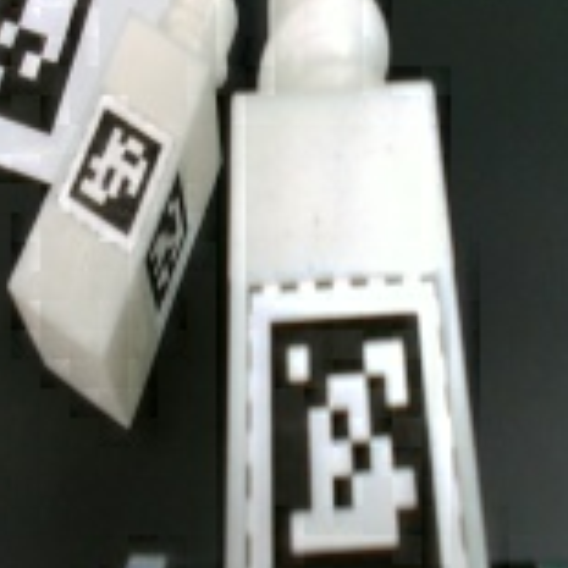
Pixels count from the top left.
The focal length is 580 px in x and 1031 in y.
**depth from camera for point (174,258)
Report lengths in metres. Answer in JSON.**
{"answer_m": 0.185}

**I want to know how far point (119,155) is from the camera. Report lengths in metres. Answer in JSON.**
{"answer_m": 0.171}

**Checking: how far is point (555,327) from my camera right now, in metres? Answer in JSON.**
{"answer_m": 0.189}

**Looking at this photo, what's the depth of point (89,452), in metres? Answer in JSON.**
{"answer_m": 0.177}

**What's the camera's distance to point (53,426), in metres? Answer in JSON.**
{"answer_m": 0.179}

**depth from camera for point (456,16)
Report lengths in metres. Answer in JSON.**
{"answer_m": 0.226}

